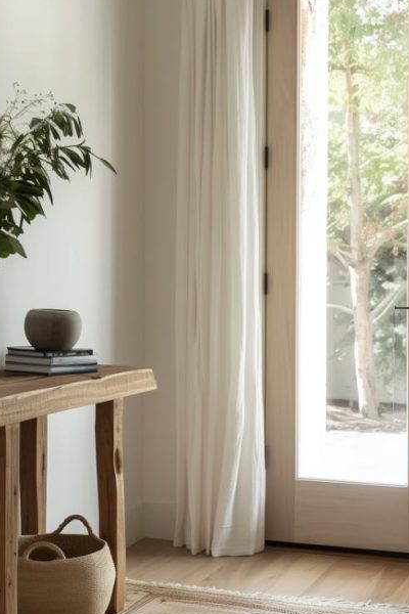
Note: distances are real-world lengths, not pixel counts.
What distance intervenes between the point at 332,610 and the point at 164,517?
119 centimetres

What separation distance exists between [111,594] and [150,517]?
1174mm

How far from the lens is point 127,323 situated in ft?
15.3

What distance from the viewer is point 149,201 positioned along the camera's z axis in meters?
4.79

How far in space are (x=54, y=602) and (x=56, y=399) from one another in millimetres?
606

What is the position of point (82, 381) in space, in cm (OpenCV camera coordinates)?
(-37, 22, 344)

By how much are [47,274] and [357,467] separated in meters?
1.50

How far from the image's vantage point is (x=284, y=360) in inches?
183

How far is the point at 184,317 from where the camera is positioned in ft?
15.1

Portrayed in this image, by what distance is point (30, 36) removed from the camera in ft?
12.6

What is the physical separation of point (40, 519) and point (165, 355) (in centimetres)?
123

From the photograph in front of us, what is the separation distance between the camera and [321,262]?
459cm

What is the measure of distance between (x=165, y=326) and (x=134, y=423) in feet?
1.38

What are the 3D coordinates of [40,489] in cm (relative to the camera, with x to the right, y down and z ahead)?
(-54, 60, 374)

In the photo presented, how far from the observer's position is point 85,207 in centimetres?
426

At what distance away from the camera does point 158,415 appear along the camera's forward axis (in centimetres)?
483

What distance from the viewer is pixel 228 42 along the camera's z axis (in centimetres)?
447

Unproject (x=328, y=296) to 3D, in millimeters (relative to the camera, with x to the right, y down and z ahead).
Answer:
(500, -44, 4587)
